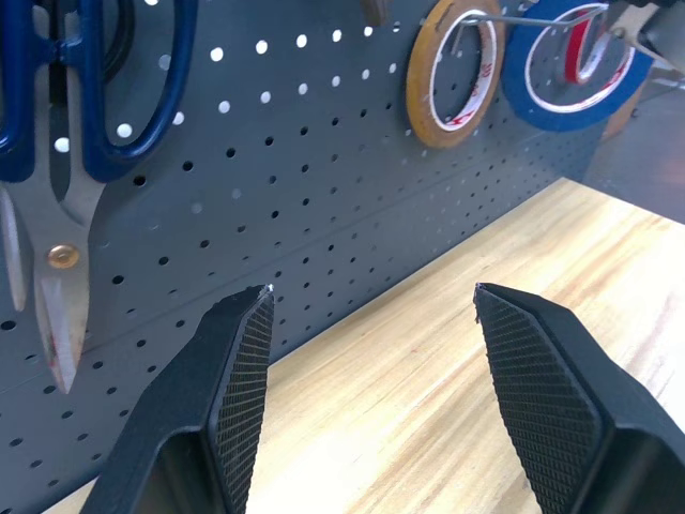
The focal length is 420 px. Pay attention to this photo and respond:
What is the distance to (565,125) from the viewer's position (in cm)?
37.8

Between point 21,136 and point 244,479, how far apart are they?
112mm

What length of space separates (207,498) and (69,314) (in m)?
0.133

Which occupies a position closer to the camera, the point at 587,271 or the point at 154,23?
the point at 154,23

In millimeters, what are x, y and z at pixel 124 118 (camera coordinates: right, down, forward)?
(-85, -55, 164)

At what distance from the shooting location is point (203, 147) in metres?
0.198

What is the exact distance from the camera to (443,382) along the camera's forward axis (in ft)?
1.071

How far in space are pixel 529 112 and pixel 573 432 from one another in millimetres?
357

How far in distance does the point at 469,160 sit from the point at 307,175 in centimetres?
19.0

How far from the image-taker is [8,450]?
22.2 cm

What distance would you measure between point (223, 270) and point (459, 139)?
0.696 ft

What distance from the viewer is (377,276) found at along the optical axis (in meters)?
0.373

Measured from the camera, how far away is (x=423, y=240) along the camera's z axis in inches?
15.64

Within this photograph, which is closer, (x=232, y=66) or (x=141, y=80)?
(x=141, y=80)

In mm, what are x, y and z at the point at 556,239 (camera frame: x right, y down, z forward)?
(242, -22, 476)

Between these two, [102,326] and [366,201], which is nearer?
[102,326]

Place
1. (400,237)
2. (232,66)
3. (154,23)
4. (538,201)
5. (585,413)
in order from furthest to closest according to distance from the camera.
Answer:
(538,201)
(400,237)
(232,66)
(154,23)
(585,413)

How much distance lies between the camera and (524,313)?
8.3 cm

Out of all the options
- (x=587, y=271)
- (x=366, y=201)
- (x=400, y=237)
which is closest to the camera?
(x=366, y=201)

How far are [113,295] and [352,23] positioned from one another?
186 millimetres

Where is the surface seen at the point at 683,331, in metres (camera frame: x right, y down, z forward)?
(0.305, 0.065, 0.373)

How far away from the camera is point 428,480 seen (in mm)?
271

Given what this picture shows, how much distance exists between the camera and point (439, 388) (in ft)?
1.059
